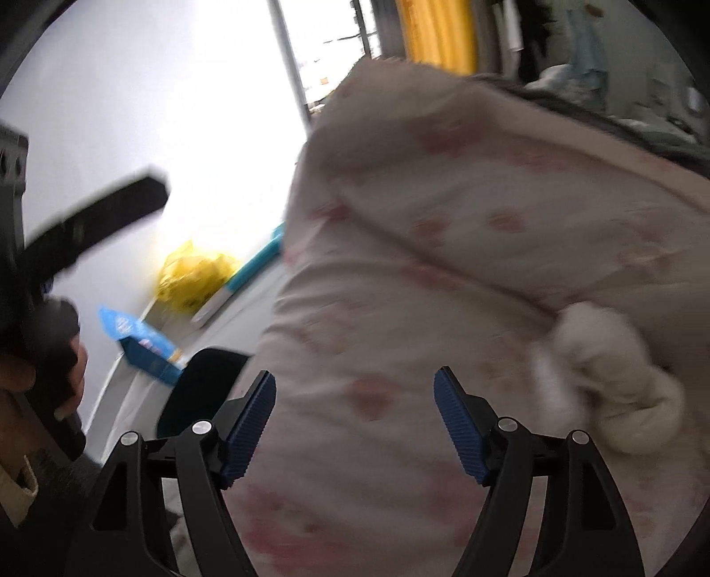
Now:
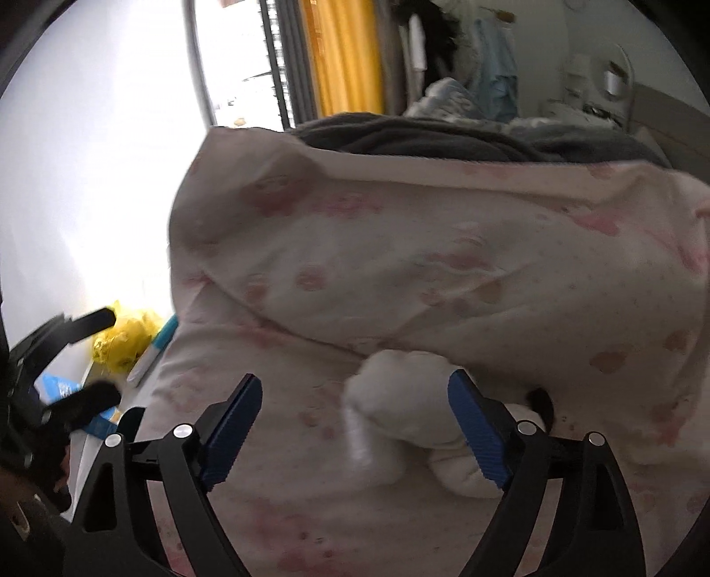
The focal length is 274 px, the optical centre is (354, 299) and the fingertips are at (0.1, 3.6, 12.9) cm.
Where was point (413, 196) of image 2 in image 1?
[589, 167]
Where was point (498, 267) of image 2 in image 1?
[667, 246]
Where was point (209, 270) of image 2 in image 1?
[357, 200]
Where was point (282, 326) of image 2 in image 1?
[454, 267]
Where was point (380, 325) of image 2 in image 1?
[576, 278]
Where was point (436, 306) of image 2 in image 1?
[628, 268]
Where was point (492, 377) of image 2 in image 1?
[647, 345]
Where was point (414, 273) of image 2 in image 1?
[613, 234]
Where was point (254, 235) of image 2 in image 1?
[421, 169]
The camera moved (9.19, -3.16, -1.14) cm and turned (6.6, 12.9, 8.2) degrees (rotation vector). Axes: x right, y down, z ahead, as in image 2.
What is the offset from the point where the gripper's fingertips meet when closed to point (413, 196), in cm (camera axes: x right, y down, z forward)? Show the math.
In image 1: (589, 167)
Lens distortion: too large to triangulate
Estimated depth: about 19.1 cm
Right of the camera: about 4.4 cm
Down from the camera: about -7.7 cm
From the fingertips = (right, down, depth) - fingertips = (4.4, -7.7, 19.1) - (0.1, 3.6, 12.9) = (4.3, -11.3, 6.2) cm
Between the fingers? no
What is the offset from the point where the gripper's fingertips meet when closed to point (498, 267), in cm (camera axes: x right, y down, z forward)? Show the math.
In image 1: (667, 246)
Lens distortion: too large to triangulate
Estimated depth: about 13.9 cm
Right of the camera: about 8.2 cm
Down from the camera: about -1.8 cm
From the fingertips = (right, down, depth) - fingertips = (8.2, -1.8, 13.9) - (0.1, 3.6, 12.9) = (8.1, -5.4, 1.0) cm
Between the fingers? no
